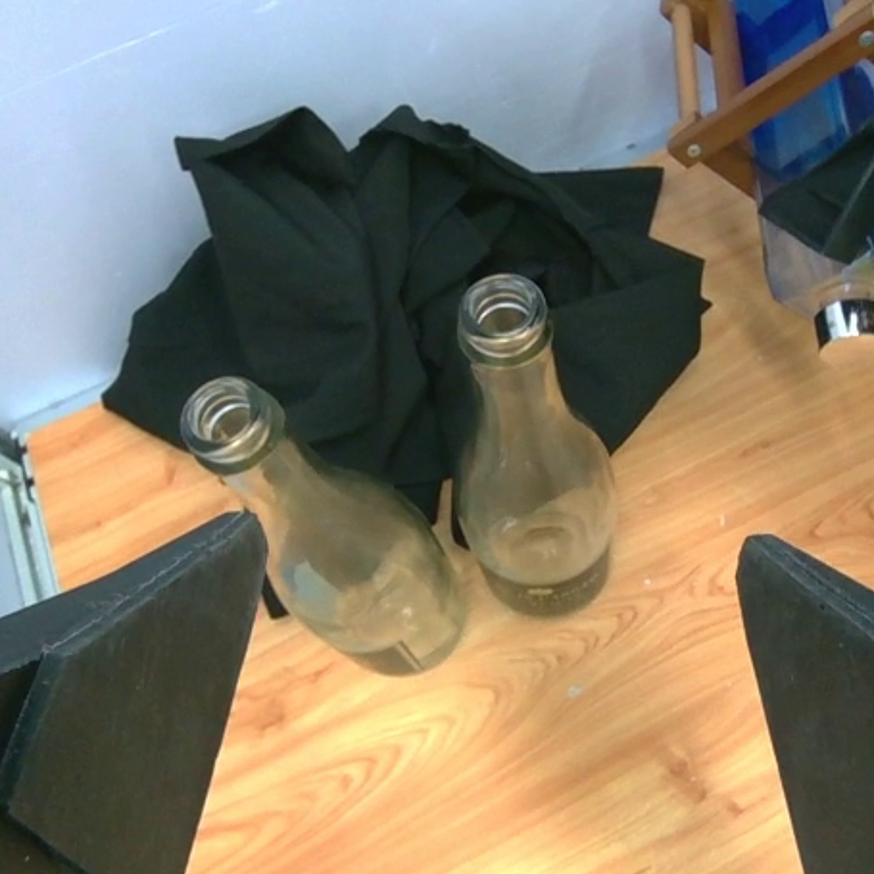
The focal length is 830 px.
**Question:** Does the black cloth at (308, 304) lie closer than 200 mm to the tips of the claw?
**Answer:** no

